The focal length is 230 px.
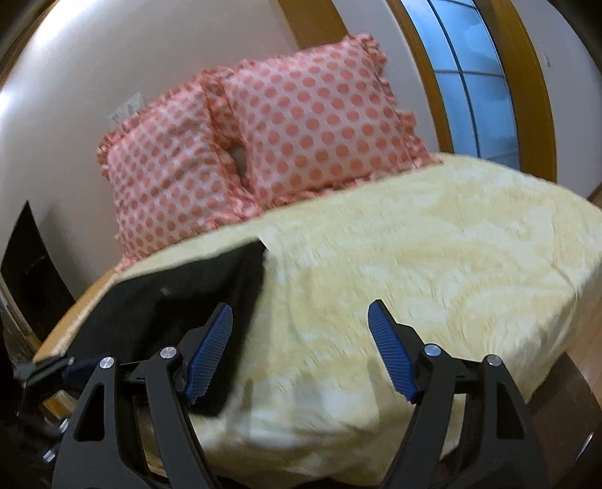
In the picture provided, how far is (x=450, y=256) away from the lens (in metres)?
0.178

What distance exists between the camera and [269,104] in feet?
1.420

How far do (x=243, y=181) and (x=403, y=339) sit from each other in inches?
22.48

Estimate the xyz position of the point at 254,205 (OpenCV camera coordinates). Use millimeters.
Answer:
(-103, -89, 513)

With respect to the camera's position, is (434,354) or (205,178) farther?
(205,178)

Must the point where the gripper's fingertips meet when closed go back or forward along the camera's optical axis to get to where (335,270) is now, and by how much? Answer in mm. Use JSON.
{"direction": "forward", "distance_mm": 94}

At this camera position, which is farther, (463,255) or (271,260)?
(271,260)

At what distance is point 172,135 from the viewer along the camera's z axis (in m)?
0.487

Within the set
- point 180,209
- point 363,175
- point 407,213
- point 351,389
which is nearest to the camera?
point 351,389

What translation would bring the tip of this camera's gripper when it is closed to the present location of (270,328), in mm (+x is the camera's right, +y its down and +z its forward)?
(-26, 32, 52)

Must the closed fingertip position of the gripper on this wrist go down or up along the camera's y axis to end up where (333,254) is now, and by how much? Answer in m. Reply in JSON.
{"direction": "up", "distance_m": 0.026}

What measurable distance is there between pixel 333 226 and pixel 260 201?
0.256 m

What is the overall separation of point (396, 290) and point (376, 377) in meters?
0.078

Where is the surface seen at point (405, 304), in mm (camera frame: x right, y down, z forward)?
(77, 44, 155)

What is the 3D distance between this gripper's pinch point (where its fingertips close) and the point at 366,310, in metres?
0.061

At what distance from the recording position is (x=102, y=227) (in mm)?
656

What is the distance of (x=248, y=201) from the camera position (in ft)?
1.771

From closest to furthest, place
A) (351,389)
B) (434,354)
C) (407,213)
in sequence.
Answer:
(434,354) → (351,389) → (407,213)

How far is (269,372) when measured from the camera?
5.56 inches

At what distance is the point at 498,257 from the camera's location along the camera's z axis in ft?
0.487

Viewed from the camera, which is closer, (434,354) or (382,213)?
(434,354)

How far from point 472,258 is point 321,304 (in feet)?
0.464

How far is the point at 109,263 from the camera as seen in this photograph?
71.7 cm

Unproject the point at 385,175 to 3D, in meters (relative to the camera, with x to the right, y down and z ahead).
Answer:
(0.177, -0.145, 0.445)

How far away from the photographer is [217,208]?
52.0 centimetres

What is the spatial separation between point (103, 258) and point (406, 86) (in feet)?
4.195

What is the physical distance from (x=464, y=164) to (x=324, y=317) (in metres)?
0.440
